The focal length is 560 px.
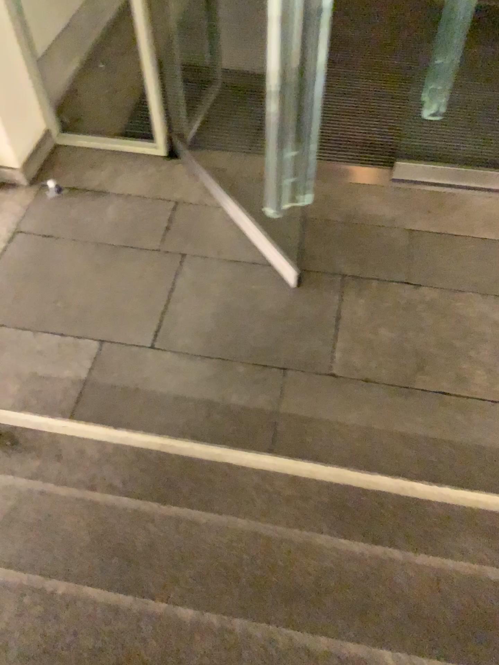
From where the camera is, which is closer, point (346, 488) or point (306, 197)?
point (346, 488)

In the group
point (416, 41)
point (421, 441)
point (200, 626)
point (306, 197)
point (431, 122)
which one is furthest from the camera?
point (416, 41)

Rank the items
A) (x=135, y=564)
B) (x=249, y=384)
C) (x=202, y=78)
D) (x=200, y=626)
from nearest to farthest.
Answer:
(x=200, y=626) < (x=135, y=564) < (x=249, y=384) < (x=202, y=78)

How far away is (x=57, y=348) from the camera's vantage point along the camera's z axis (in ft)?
7.82

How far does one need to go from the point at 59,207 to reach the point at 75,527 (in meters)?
1.84

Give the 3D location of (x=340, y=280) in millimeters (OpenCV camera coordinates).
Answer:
(430, -211, 2594)

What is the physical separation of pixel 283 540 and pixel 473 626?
20.9 inches

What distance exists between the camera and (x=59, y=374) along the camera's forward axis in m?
2.30

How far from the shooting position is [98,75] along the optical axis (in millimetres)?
3676

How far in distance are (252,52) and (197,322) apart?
6.23ft

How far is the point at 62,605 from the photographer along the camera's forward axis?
1.35 meters

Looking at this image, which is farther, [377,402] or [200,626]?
[377,402]

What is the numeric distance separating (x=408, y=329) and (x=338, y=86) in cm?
193

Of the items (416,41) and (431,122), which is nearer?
(431,122)

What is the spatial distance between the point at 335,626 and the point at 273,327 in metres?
1.26

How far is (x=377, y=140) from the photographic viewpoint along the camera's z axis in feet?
10.6

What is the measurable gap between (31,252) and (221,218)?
3.12 ft

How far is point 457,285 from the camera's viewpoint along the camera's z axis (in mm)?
2562

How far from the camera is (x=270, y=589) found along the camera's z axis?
1494 mm

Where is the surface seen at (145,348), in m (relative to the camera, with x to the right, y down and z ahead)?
(-0.44, 0.10, 2.38)

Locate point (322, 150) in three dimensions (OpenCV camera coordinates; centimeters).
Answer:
(42, -99, 315)

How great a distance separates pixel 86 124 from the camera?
3381mm

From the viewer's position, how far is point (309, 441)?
2.10 meters
